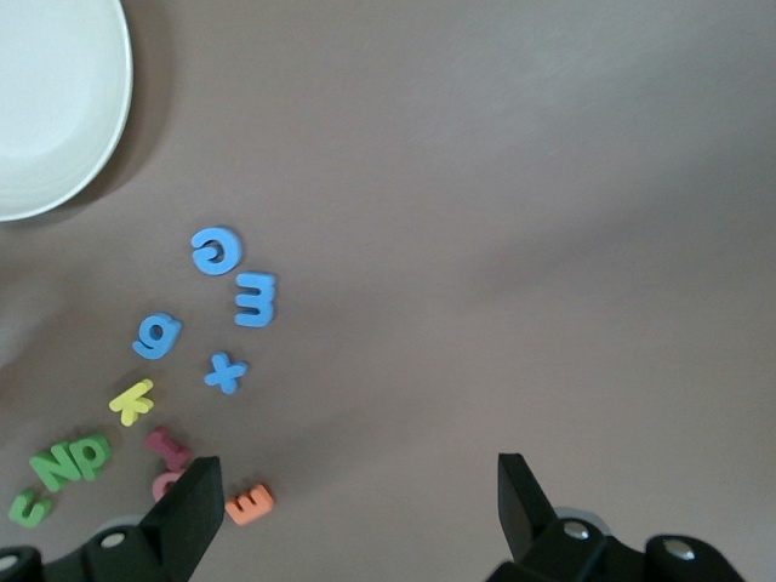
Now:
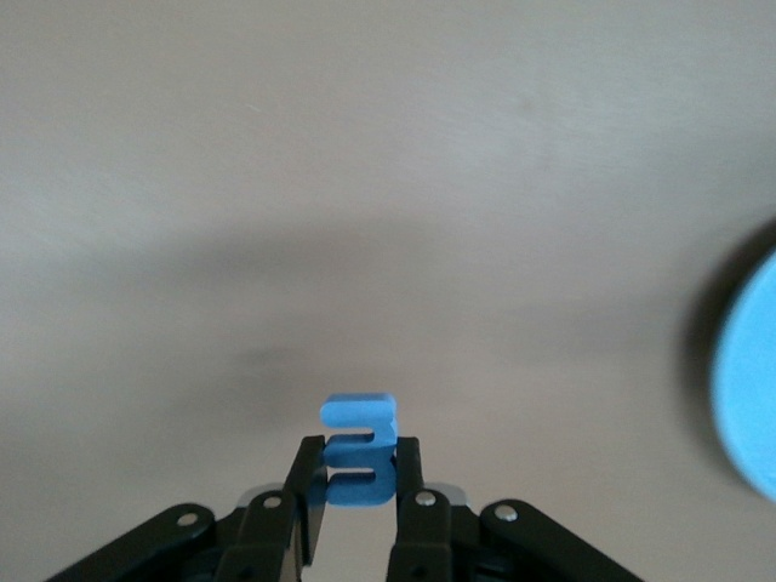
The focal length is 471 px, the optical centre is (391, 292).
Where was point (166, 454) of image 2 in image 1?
[491, 256]
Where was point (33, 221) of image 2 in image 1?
[328, 66]
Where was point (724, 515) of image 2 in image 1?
out of view
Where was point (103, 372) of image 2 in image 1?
[417, 193]
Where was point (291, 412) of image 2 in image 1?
[600, 174]
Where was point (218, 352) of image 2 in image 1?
[520, 135]
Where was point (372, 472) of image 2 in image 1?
moved
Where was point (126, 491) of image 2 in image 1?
[460, 308]
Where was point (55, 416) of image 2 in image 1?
[381, 252]
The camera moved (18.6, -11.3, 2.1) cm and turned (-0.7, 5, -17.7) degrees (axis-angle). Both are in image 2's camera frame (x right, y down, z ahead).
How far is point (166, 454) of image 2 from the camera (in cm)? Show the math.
Match in image 1: (491, 256)
Lens distortion: small
Corrected for the turn = (491, 256) rotated by (0.7, -5, 17.7) degrees = (456, 276)
Shift in x = 456 - 166 = 290 px
Pixels from centre = 456 - 391 = 65 px
Depth = (focal length * move right - pixels from centre * move ahead) / shift = (471 * 18.6 - 65 * 2.1) / 290 = (8760.6 - 136.5) / 290 = 8624.1 / 290 = 29.7 cm
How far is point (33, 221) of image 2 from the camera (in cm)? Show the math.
Match in image 1: (328, 66)
Lens distortion: small
Corrected for the turn = (328, 66) rotated by (0.7, -5, 17.7) degrees = (360, 42)
Shift in x = 360 - 33 = 327 px
Pixels from centre = 360 - 391 = -31 px
Depth = (focal length * move right - pixels from centre * move ahead) / shift = (471 * 18.6 - (-31) * 2.1) / 327 = (8760.6 - (-65.1)) / 327 = 8825.7 / 327 = 27.0 cm
